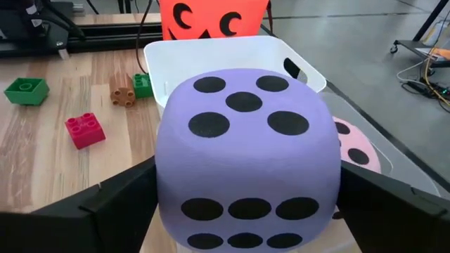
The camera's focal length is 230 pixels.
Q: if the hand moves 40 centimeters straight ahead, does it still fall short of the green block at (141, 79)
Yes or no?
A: No
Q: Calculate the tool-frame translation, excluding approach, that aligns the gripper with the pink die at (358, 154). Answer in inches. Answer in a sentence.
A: In the gripper frame, pointing the fingers straight at the pink die at (358, 154) calls for a shift of 3.8 inches to the right and 1.2 inches down.
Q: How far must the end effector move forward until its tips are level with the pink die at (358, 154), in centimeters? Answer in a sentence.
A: In the gripper's forward direction, the gap from the tips to the pink die at (358, 154) measures 7.0 centimeters.
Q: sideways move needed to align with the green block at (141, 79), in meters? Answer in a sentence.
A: Centering the tool tip on the green block at (141, 79) calls for a sideways translation of 0.135 meters to the left.
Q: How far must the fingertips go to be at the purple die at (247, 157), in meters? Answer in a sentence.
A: From the end effector fingertips to the purple die at (247, 157) it is 0.029 meters.
